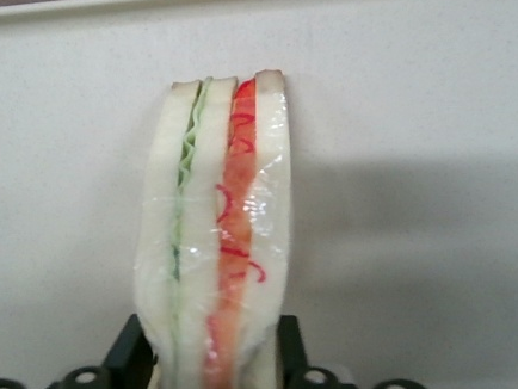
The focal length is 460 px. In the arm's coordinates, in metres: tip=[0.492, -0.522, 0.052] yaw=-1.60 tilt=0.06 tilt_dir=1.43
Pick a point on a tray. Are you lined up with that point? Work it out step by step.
Tray: pixel (460, 93)
Spot straight below the gripper: (215, 336)
Error right in the picture ≈ 0.096 m
Error up in the picture ≈ 0.086 m
Picture right, in the arm's axes = (cos(yaw), sin(yaw)) = (cos(-1.60), sin(-1.60)) = (-0.029, -1.000)
Picture up, in the arm's axes = (-sin(yaw), cos(yaw)) = (1.000, -0.029)
Move = error right × picture right + error up × picture up = 0.096 × (-0.029, -1.000) + 0.086 × (1.000, -0.029) = (0.083, -0.098) m
Target = tip + move = (0.492, -0.522) + (0.083, -0.098) = (0.575, -0.620) m
Length of the move = √(0.083² + (-0.098)²) = 0.128 m
Lined up (within 0.02 m)? 0.128 ≥ 0.02, so no
